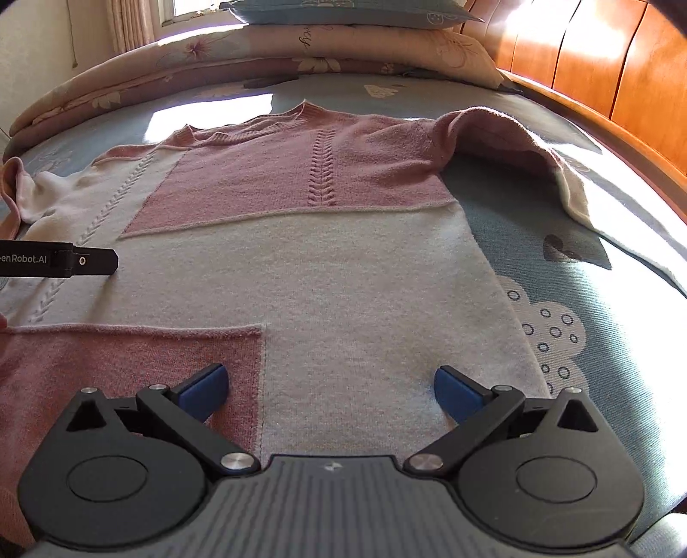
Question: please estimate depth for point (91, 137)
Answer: 54.4 cm

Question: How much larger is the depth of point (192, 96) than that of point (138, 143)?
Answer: 22.5 cm

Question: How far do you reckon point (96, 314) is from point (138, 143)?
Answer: 40.5 cm

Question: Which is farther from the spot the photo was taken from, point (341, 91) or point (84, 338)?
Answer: Point (341, 91)

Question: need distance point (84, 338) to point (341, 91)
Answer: 62.7 cm

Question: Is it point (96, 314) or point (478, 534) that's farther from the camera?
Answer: Point (96, 314)

